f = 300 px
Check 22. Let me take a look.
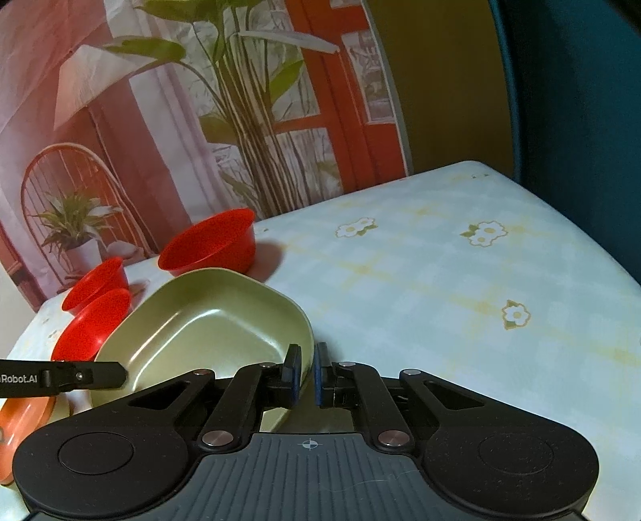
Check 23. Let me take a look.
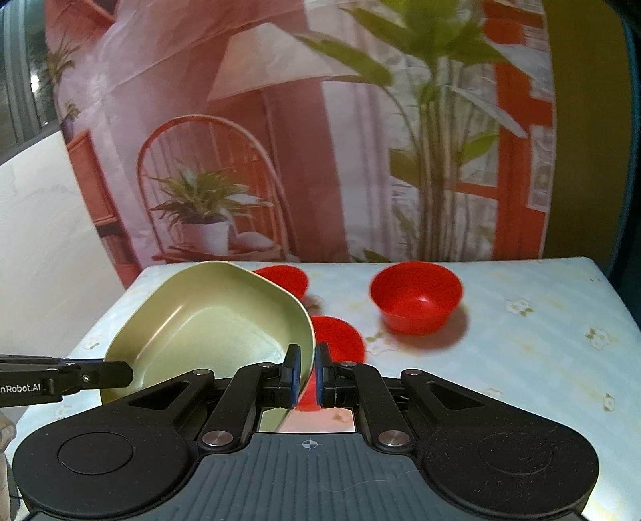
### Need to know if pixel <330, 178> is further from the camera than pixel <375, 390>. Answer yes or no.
yes

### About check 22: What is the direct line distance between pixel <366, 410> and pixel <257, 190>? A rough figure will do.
48cm

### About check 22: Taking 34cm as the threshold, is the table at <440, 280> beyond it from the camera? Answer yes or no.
no

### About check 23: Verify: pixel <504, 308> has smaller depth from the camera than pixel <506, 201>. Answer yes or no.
yes

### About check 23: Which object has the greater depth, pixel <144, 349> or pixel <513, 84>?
pixel <513, 84>

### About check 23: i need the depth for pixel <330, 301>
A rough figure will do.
45cm

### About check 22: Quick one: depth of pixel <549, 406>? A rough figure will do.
11cm

